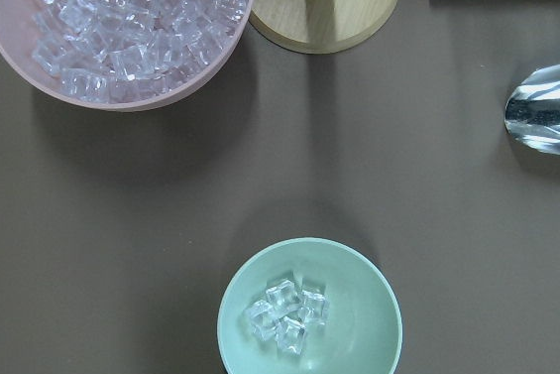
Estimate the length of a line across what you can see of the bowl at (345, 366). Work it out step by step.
True span ≈ 13.7 cm
Edge pixels: (217, 331), (401, 331)
Span in the image = 401 − 217 = 184 px
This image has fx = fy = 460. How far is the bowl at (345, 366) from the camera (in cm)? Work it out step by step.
Depth = focal length × true span / span in the image = 460 × 13.7 / 184 = 34.2 cm
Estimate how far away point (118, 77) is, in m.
0.344
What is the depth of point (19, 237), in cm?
40.5
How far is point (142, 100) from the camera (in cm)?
31.2
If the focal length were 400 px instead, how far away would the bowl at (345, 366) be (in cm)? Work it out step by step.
Depth = focal length × true span / span in the image = 400 × 13.7 / 184 = 29.8 cm
